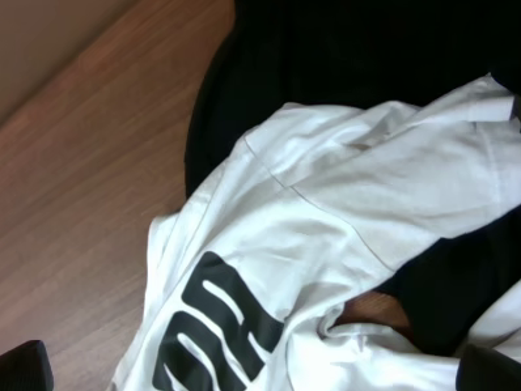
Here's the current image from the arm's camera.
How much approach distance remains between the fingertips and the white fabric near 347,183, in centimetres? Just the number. 18.2
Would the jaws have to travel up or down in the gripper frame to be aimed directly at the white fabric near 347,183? down
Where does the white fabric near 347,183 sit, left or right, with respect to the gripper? right
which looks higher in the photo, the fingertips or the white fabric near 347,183 the white fabric near 347,183
